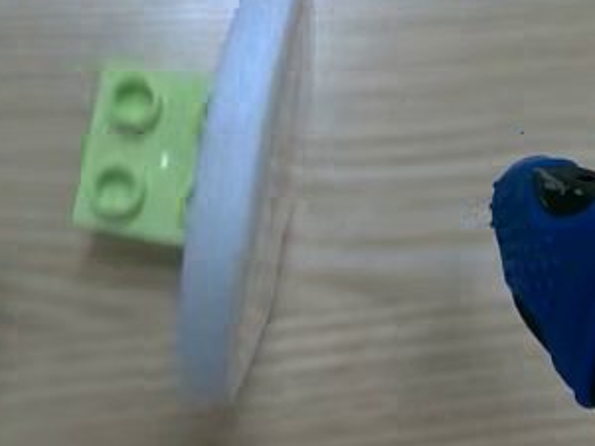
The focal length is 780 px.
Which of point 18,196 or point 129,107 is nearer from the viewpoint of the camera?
point 129,107

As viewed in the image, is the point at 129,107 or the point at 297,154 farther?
the point at 297,154

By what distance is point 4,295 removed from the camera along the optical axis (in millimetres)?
164

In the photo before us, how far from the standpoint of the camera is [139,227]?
0.147m

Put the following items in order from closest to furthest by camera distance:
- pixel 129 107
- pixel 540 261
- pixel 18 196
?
pixel 540 261
pixel 129 107
pixel 18 196

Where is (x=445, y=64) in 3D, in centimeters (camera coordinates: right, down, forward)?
(3.3, -3.6, 17.3)

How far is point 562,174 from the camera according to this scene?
0.106m

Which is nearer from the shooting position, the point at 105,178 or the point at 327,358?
the point at 105,178

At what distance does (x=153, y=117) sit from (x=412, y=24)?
0.066 meters

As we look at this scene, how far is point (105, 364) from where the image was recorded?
0.165m

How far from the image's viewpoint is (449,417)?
169 millimetres

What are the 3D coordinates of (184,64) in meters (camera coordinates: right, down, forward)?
(-0.025, -0.035, 0.169)

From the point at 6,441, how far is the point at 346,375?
72 millimetres

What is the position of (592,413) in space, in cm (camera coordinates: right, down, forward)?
(6.3, 4.1, 17.1)

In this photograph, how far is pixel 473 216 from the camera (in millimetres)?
172

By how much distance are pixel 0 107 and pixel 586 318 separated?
4.98 inches

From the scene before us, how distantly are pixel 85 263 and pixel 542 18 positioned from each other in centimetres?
11.6

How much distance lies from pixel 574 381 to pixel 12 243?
116mm

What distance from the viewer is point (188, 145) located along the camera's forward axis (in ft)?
0.474

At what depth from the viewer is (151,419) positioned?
16.5 cm

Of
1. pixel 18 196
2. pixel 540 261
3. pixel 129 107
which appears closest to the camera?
pixel 540 261

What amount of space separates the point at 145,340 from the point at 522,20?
0.110 metres

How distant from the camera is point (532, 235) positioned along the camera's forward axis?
10.9cm
